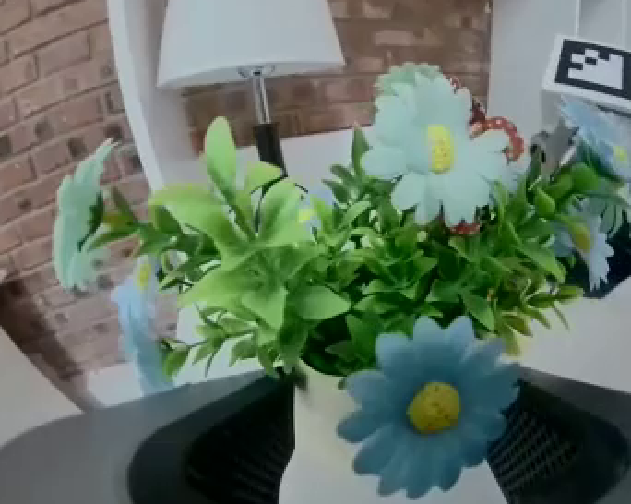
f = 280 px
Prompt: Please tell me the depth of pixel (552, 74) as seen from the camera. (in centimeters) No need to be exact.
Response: 11 cm

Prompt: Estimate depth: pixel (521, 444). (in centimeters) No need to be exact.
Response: 5 cm

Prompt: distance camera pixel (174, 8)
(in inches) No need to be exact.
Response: 8 in

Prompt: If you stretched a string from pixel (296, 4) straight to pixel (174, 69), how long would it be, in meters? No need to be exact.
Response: 0.13 m

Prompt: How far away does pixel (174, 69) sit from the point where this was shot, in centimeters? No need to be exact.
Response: 23 cm

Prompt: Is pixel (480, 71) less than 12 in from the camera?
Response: No

